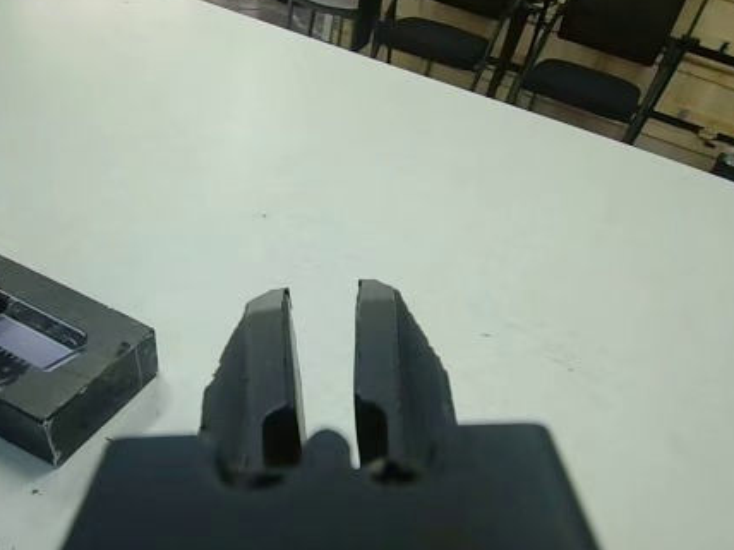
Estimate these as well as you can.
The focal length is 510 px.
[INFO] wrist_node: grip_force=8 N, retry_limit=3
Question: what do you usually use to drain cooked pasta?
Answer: a colander

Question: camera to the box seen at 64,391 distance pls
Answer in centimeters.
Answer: approximately 16.5 centimetres

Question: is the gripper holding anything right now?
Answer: No, there's nothing between the jaws.

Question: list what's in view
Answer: gripper jaws, table, dark box-like object, chairs

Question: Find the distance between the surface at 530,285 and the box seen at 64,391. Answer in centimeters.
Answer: approximately 25.6 centimetres

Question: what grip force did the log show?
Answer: The log shows a grip force of 8 N.

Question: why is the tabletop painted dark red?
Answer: It isn't dark red, the tabletop is white.

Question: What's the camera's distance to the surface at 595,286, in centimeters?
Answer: approximately 33.1 centimetres

